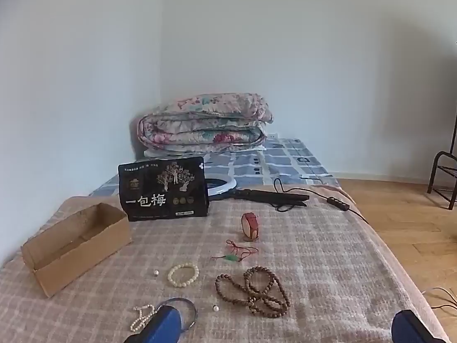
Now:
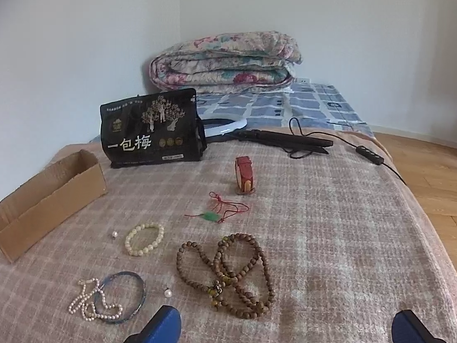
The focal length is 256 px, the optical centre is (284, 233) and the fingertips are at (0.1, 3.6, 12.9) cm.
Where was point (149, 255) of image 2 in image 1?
[191, 286]
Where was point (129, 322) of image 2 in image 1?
[189, 331]
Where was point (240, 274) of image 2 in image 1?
[264, 292]
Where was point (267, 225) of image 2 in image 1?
[274, 260]
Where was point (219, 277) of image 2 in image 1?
[251, 295]
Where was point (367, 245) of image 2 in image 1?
[344, 267]
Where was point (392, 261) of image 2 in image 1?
[362, 275]
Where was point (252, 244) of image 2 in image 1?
[267, 273]
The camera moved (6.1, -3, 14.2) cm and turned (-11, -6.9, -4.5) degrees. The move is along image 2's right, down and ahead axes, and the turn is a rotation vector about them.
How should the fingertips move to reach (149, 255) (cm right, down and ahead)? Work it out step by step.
Same point in image 1: (191, 286)
Lens distortion: too large to triangulate
Estimated depth: about 28.9 cm
Right of the camera: about -17.0 cm
Down from the camera: about 2.8 cm
Offset = (right, down, depth) - fingertips = (-17.0, 2.8, 28.9) - (0.1, 3.6, 12.9) = (-17.1, -0.8, 16.0) cm
Between the fingers? no
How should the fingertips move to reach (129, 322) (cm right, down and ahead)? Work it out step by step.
Same point in image 1: (189, 331)
Lens distortion: too large to triangulate
Estimated depth: about 21.8 cm
Right of the camera: about -16.1 cm
Down from the camera: about 9.3 cm
Offset = (right, down, depth) - fingertips = (-16.1, 9.3, 21.8) - (0.1, 3.6, 12.9) = (-16.2, 5.7, 8.9) cm
Between the fingers? no
